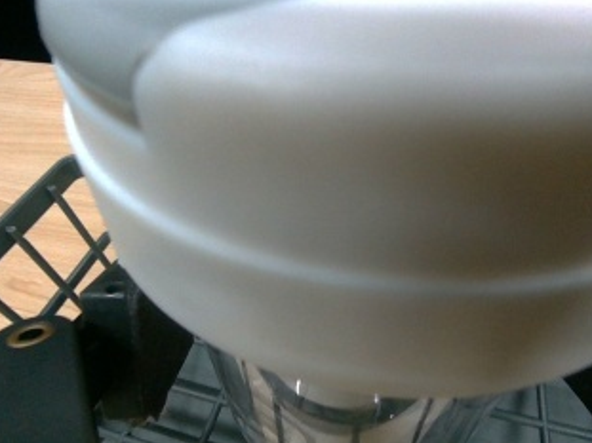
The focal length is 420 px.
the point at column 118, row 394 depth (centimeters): 8
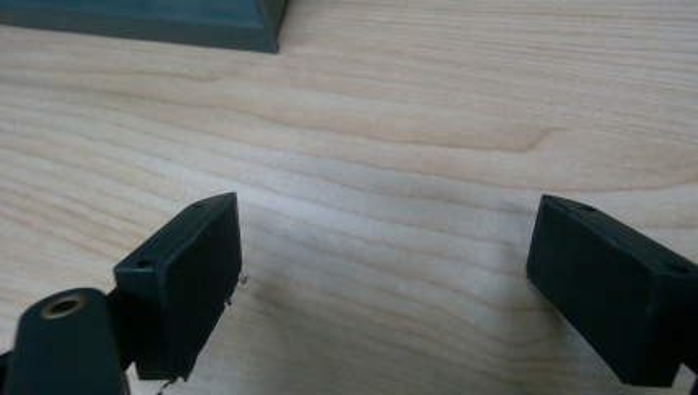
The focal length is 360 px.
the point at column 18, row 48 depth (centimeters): 18
